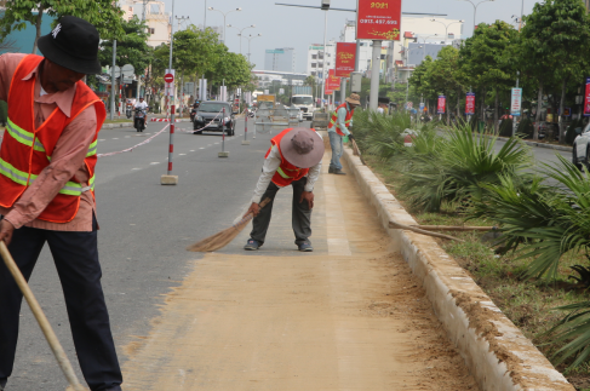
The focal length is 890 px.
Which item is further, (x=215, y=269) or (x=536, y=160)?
(x=536, y=160)

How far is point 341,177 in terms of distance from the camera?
20.0 metres

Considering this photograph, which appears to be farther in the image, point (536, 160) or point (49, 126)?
point (536, 160)

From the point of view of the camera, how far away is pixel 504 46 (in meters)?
63.0

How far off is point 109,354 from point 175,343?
1.40m

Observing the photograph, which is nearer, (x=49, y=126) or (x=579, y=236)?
(x=49, y=126)

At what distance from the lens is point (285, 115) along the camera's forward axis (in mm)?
47762

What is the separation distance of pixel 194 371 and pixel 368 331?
1.52 meters

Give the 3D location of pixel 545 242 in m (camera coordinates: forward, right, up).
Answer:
(6.55, 1.82, -0.34)

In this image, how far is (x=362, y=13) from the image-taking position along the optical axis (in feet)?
108

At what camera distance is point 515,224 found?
7236 millimetres

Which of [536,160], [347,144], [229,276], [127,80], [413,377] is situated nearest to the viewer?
[413,377]

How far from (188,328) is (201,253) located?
10.1 feet

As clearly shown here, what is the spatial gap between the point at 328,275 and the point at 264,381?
3.31 meters

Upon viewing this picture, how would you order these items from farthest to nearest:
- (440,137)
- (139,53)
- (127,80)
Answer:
(139,53) → (127,80) → (440,137)

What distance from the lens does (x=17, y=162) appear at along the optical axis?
3.92 meters

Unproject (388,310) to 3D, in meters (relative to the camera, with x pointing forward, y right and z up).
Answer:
(6.61, 0.68, -0.85)

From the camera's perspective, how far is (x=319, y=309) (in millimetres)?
6581

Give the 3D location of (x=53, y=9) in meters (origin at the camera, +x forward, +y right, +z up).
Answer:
(32.08, -8.74, 6.76)

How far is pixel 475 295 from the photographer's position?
5.72 metres

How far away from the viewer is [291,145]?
8.69m

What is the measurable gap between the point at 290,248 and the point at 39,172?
5.79 m

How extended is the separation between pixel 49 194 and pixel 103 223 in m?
6.93
